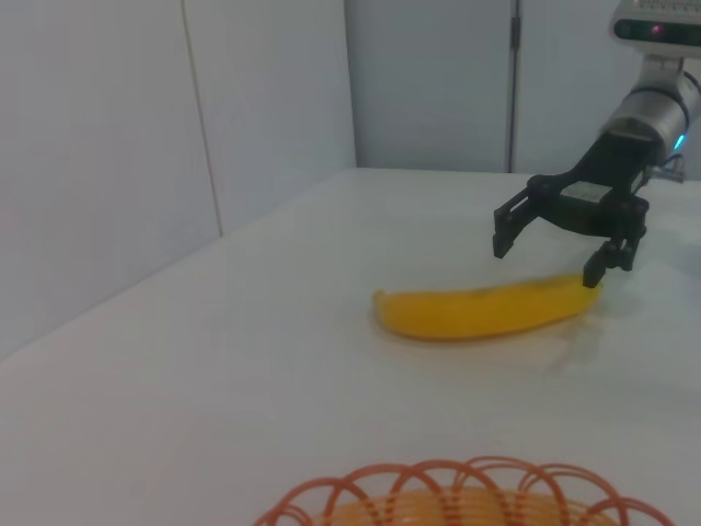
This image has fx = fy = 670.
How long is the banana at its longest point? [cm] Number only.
17.4
